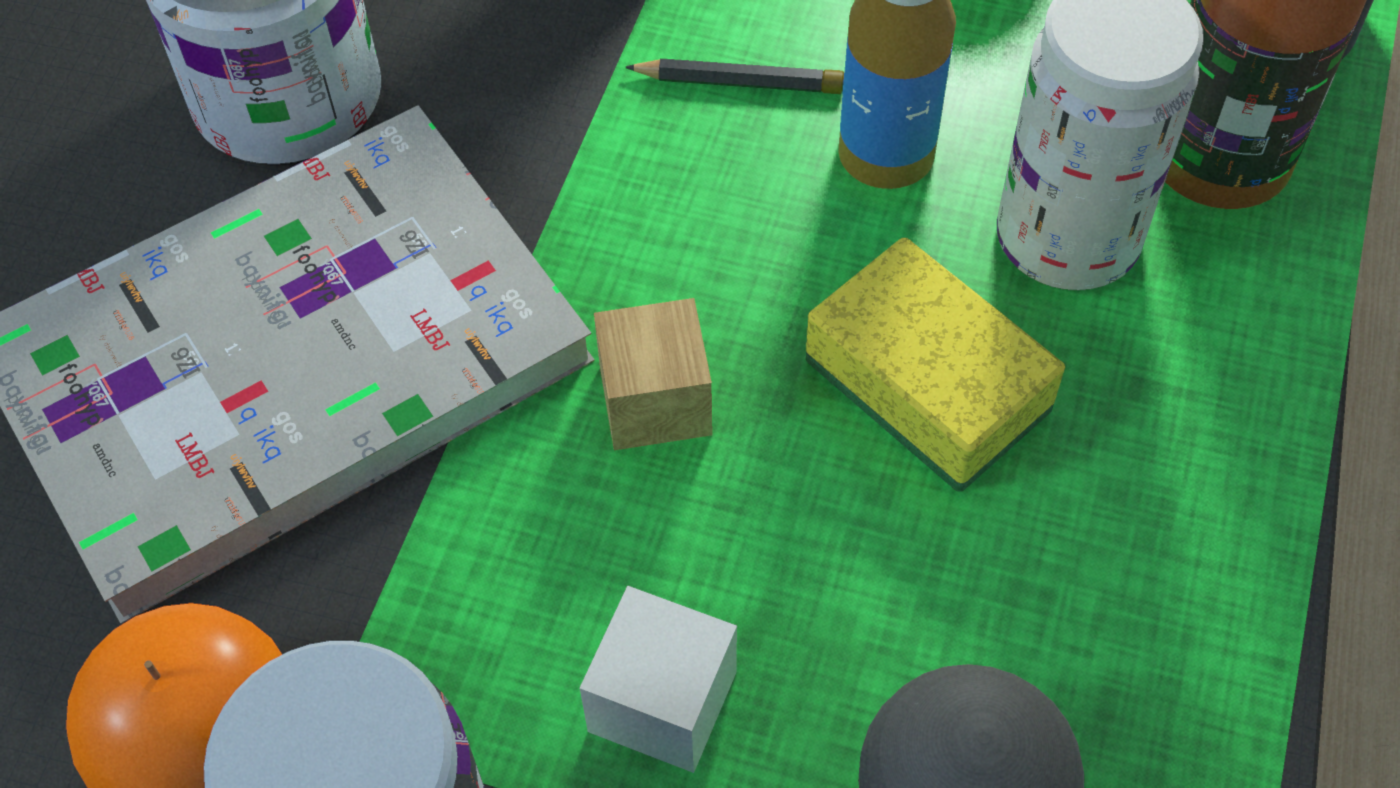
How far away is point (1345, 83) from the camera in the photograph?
797mm

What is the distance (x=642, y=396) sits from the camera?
0.67m

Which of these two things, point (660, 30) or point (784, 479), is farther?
point (660, 30)

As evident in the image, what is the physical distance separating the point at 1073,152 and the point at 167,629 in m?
0.36

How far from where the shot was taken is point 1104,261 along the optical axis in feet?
2.36

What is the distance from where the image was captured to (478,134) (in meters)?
0.79

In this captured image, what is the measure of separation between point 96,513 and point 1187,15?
0.44 m

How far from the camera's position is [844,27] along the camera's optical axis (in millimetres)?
819

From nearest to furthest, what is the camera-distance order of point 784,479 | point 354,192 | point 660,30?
point 784,479, point 354,192, point 660,30

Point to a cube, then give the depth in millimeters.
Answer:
(660, 678), 610 millimeters

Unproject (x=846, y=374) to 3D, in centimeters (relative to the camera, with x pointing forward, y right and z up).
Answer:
(70.2, 5.7, 0.8)

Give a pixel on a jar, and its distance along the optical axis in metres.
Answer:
(1096, 136), 0.653 metres

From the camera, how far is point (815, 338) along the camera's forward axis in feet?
2.31

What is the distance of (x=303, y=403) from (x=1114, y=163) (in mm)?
321

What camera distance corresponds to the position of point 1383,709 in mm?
1485

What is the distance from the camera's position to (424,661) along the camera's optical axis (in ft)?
2.16

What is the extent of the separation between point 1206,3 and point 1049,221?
4.00 inches

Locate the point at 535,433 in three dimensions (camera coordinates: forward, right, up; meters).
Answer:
(0.709, -0.065, -0.016)

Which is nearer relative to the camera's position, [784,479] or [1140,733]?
[1140,733]
